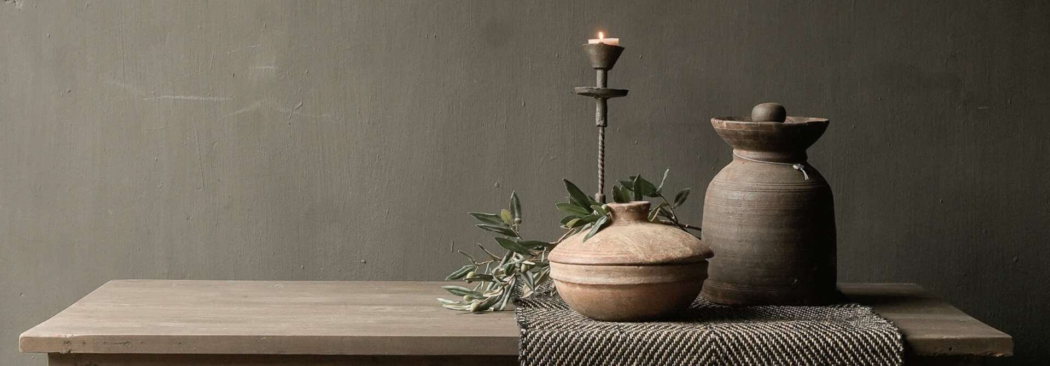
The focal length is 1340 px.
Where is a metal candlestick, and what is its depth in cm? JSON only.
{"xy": [601, 95], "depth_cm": 189.6}
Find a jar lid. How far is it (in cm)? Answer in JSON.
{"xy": [631, 241], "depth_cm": 173.2}
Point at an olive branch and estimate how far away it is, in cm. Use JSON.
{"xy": [537, 253], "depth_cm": 191.2}
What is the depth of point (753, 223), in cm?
182.5
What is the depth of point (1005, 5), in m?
2.151
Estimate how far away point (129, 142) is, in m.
2.182
